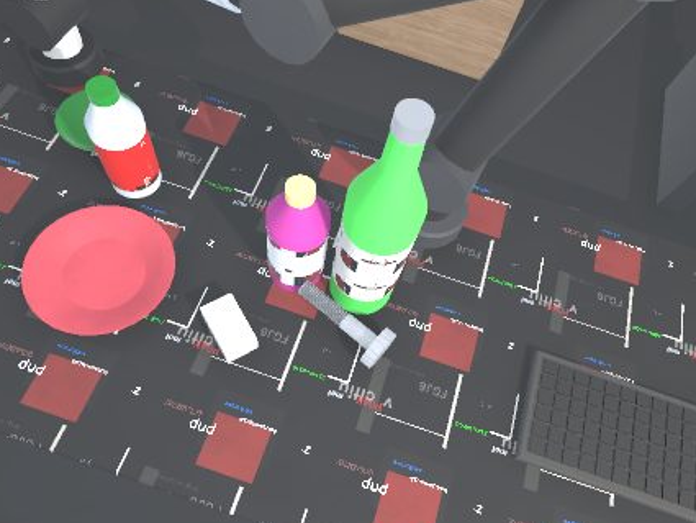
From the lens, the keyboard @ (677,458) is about 60.1cm away.
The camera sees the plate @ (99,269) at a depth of 64.1cm.
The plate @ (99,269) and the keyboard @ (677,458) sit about 68.9cm from each other.
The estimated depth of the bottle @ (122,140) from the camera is 60.0cm.
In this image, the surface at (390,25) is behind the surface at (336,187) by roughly 118.9cm.
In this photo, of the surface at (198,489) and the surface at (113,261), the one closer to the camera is the surface at (198,489).
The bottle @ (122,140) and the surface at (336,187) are 26.6cm apart.
